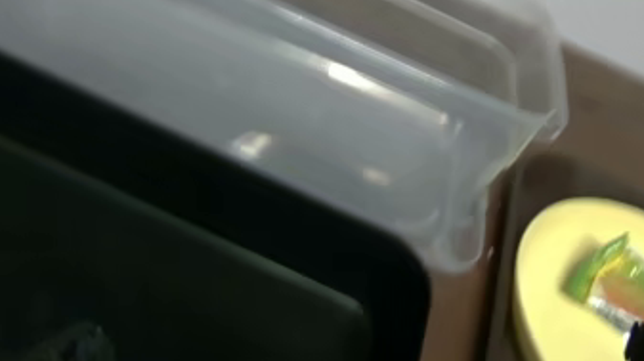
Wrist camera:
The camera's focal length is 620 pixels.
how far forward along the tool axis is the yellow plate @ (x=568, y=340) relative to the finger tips 0.161 m.
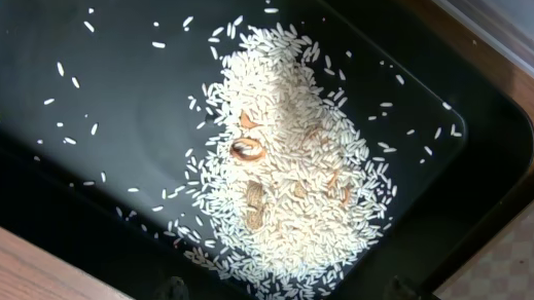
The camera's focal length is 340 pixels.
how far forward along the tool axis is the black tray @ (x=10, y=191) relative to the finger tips 0.081 m.
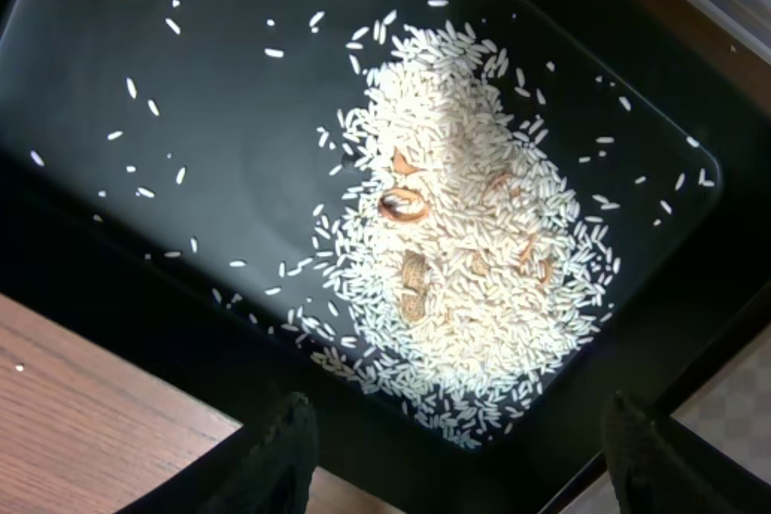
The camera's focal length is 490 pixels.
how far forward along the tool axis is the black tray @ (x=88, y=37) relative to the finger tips 0.112 m.
